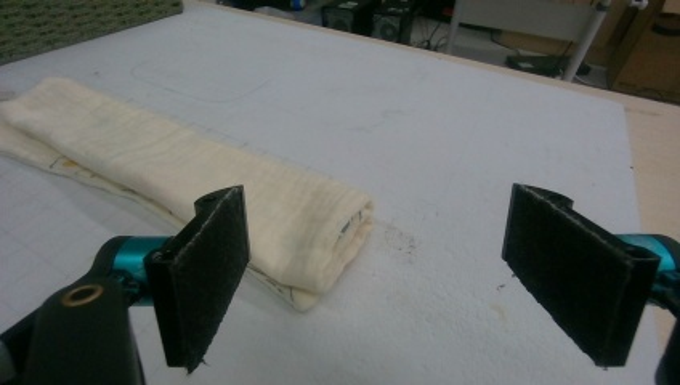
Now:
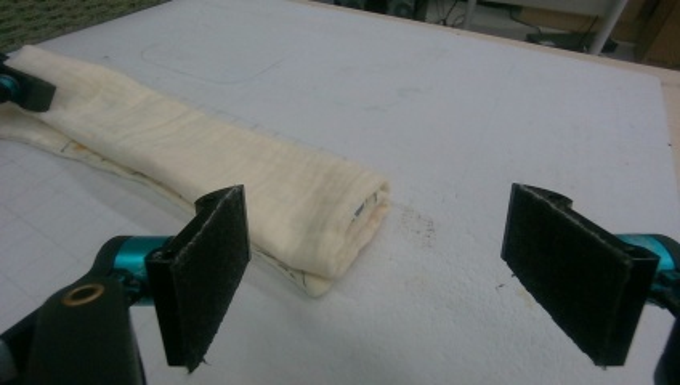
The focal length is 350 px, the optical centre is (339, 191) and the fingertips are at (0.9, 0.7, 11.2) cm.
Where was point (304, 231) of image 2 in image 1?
[293, 248]
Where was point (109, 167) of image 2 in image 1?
[99, 184]
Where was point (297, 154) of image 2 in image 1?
[286, 173]
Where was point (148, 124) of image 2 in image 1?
[140, 142]
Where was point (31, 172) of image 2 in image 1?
[18, 187]
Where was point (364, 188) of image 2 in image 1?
[351, 206]
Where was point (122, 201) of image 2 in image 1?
[112, 217]
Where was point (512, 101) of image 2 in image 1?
[489, 124]
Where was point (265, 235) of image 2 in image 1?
[255, 252]
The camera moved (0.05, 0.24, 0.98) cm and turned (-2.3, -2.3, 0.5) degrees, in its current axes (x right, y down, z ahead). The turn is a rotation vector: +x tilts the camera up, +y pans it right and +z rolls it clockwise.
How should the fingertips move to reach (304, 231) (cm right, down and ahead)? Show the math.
Same point in image 1: (293, 248)
Lens distortion: small
Without the rotation = (293, 248) rotated by (2.3, 2.3, -0.5) degrees = (308, 234)
Disparity in x = 308 - 304 = 4 px, too small to triangulate
Depth by eye ≈ 16.9 cm
Right of the camera = (x - centre x) * depth / focal length = (304 - 339) * 16.9 / 350 = -1.7 cm
Down from the camera = (y - centre y) * depth / focal length = (231 - 191) * 16.9 / 350 = 1.9 cm
From the fingertips = (right, down, depth) - fingertips = (-1.7, 1.9, 16.9) - (0.9, 0.7, 11.2) = (-2.6, 1.2, 5.7) cm
Between the fingers? no
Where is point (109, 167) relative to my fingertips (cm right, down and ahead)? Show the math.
Same point in image 1: (99, 184)
Lens distortion: small, but the parallax is too slight for a reliable depth
Depth by eye ≈ 23.0 cm
Right of the camera ≈ -15.3 cm
Down from the camera ≈ -1.6 cm
From the fingertips = (right, down, depth) - fingertips = (-15.3, -1.6, 23.0) - (0.9, 0.7, 11.2) = (-16.2, -2.3, 11.8) cm
Between the fingers? no
